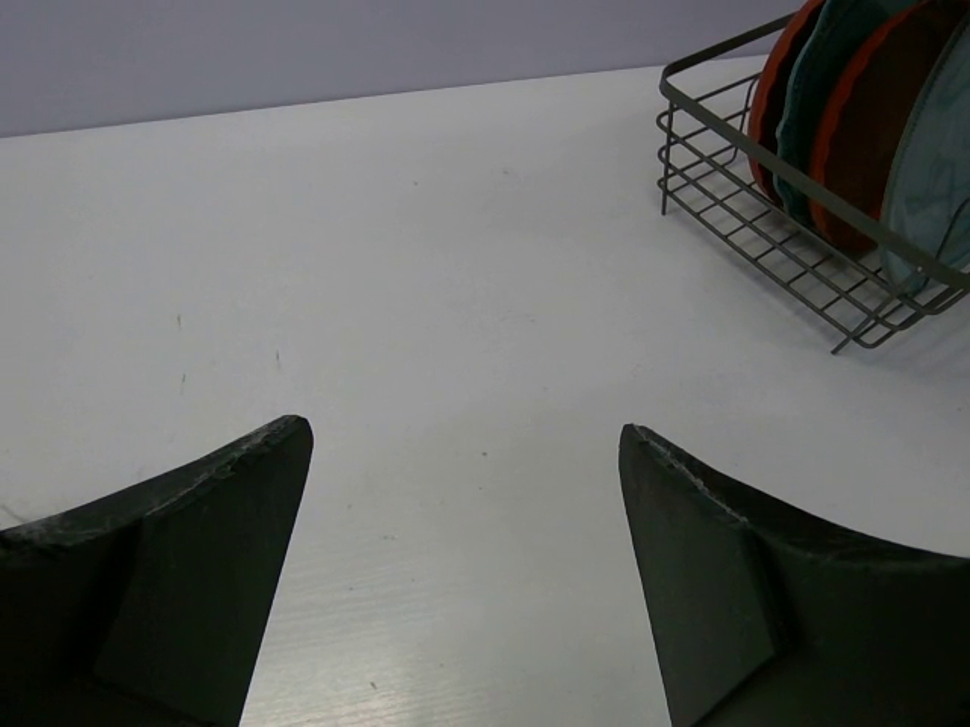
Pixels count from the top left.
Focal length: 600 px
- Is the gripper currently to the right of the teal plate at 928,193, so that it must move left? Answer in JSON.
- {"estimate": false}
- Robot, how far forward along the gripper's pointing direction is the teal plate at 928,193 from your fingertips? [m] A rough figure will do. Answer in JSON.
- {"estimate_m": 0.24}
